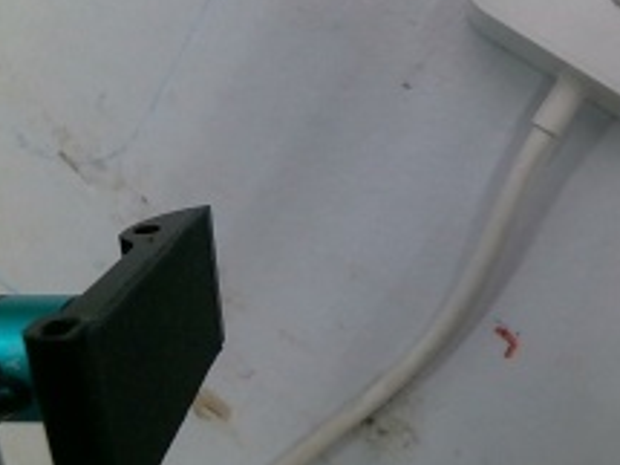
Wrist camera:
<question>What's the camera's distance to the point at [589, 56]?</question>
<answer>about 16.5 cm</answer>
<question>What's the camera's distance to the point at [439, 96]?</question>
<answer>about 20.6 cm</answer>
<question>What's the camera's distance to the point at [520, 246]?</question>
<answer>about 20.2 cm</answer>
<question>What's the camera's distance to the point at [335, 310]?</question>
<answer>about 22.2 cm</answer>
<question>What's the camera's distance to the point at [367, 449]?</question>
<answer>about 22.3 cm</answer>
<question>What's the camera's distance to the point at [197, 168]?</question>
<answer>about 23.2 cm</answer>
